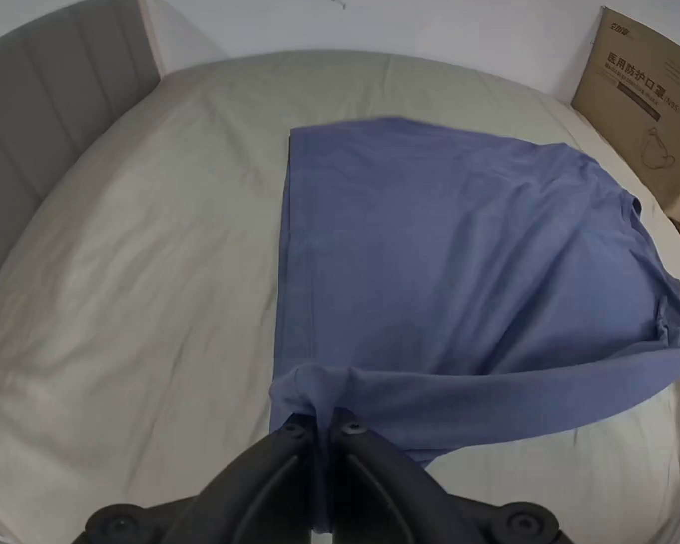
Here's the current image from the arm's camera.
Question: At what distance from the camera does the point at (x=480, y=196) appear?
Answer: It's roughly 29.9 centimetres from the lens.

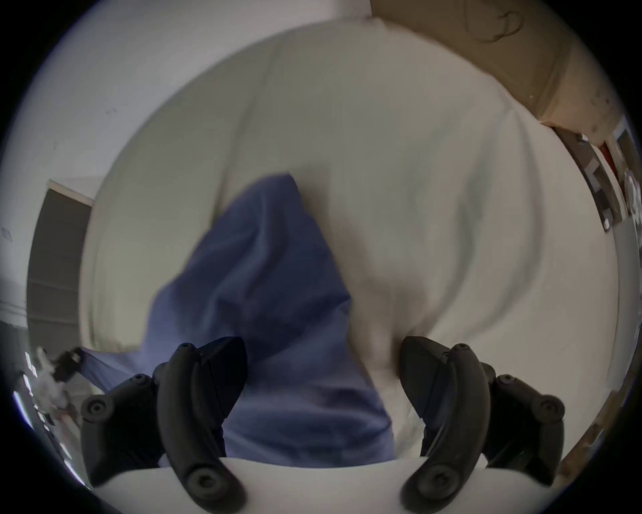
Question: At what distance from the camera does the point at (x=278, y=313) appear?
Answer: It's roughly 11.1 centimetres from the lens.

